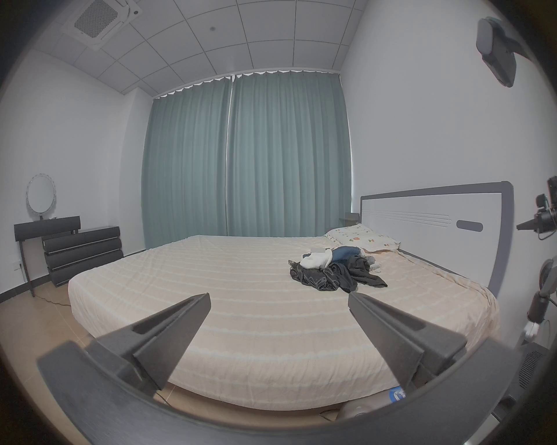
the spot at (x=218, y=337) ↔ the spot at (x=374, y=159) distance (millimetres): 1731
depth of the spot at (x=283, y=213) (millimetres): 1974
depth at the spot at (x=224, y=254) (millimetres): 1045
